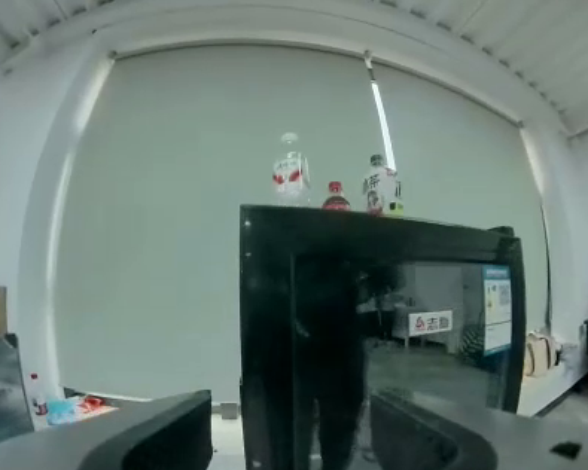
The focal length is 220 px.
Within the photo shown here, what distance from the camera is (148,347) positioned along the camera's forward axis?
0.823m

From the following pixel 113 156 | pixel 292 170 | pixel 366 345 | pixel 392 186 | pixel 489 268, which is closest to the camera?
pixel 366 345

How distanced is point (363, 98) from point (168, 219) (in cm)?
130.7

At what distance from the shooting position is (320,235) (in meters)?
0.194

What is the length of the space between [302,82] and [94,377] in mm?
1967

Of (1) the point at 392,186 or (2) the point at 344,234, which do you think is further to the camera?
(1) the point at 392,186

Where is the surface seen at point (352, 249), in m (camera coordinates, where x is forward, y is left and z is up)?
(0.198, -0.052, -0.012)

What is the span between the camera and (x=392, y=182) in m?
0.457

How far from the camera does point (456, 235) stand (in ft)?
0.740

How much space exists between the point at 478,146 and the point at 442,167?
0.524 meters

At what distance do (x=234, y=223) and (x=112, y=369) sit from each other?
3.037 feet

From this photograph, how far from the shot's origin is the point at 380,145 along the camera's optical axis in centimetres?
124.1

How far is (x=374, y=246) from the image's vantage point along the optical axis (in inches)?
7.98

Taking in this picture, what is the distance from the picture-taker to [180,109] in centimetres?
113.2

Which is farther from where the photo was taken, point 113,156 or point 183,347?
point 113,156

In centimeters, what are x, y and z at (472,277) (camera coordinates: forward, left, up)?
(22.5, -21.3, -4.1)

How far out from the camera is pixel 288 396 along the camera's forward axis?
16.1cm

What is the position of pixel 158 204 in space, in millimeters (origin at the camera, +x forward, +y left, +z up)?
(988, 635, 164)

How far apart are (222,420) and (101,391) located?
2.114 feet

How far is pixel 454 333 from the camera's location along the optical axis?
0.204 m

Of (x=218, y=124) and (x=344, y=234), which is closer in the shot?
(x=344, y=234)

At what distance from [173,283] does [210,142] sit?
2.353ft

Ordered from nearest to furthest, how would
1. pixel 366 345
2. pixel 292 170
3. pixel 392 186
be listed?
pixel 366 345 < pixel 292 170 < pixel 392 186
